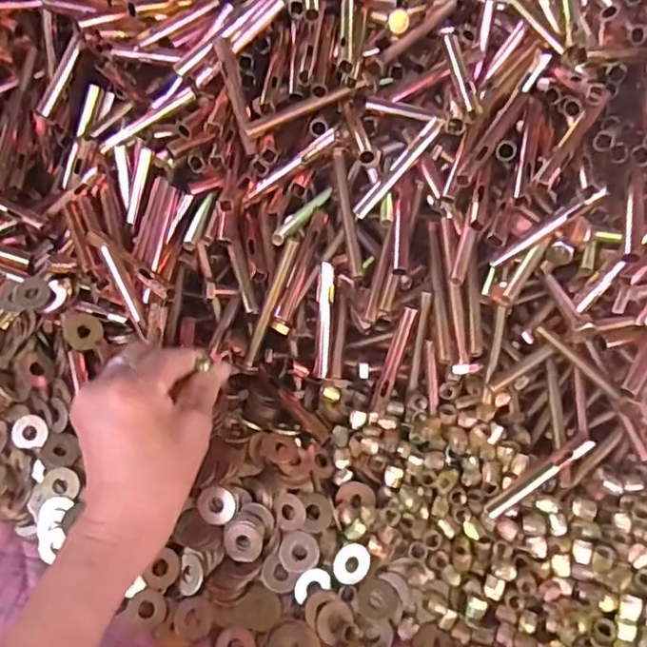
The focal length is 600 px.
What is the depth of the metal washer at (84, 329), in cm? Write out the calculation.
Opposite edges: (62, 331), (103, 331)
Real span ≈ 2.9 cm
Span in pixels = 103 - 62 = 41 px
Depth = focal length × real span / span in pixels = 600 × 2.9 / 41 = 42.4 cm
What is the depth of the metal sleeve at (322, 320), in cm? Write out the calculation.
Opposite edges: (327, 262), (318, 379)
Real span ≈ 8.4 cm
Span in pixels = √((327 - 318)² + (379 - 262)²) = 117 px
Depth = focal length × real span / span in pixels = 600 × 8.4 / 117 = 43.1 cm
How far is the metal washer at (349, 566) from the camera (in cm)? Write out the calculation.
Opposite edges: (352, 543), (352, 585)
Real span ≈ 2.7 cm
Span in pixels = 585 - 543 = 42 px
Depth = focal length × real span / span in pixels = 600 × 2.7 / 42 = 38.6 cm
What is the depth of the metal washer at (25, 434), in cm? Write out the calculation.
Opposite edges: (10, 432), (48, 432)
Real span ≈ 2.7 cm
Span in pixels = 48 - 10 = 38 px
Depth = focal length × real span / span in pixels = 600 × 2.7 / 38 = 42.6 cm
